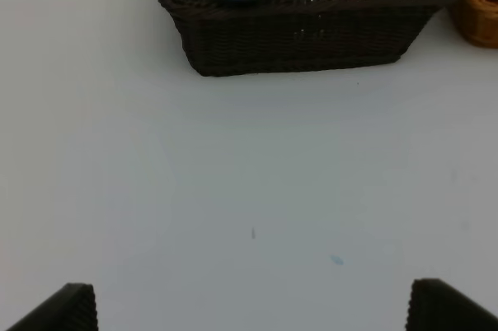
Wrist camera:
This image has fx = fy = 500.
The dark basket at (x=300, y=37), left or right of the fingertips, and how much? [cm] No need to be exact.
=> Something like 6 cm to the right.
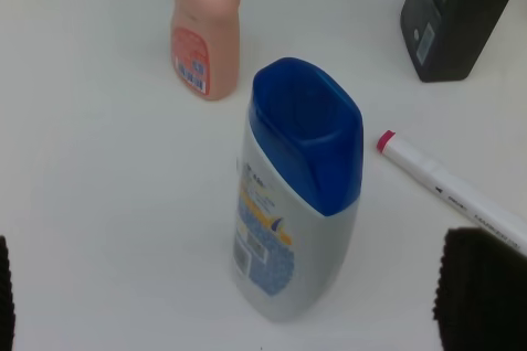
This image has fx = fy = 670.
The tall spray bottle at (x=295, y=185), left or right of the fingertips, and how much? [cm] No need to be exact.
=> Something like 3 cm to the right.
